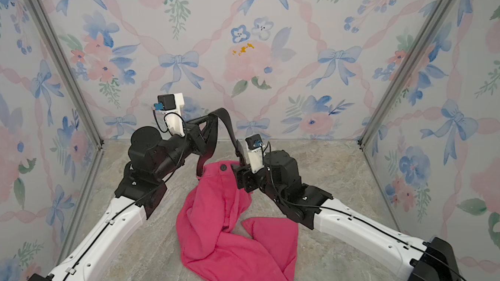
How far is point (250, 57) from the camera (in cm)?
97.0
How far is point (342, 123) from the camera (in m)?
1.198
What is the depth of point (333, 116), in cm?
116.9
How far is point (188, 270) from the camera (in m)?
0.872
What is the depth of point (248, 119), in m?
1.178
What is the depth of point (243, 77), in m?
1.028
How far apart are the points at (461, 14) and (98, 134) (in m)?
1.321
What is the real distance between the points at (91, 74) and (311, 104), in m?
0.852
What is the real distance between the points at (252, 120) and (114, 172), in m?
0.613
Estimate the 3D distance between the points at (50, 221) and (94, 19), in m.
0.667
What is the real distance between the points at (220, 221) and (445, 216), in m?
0.674
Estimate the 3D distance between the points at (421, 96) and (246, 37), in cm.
62.1
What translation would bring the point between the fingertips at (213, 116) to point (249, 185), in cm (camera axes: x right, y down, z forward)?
9.2, 16.7, 5.0
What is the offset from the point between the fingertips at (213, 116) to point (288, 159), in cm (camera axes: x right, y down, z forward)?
15.8, 10.6, -8.1
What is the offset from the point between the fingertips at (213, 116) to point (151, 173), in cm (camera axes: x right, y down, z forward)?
-12.0, 13.4, -12.7
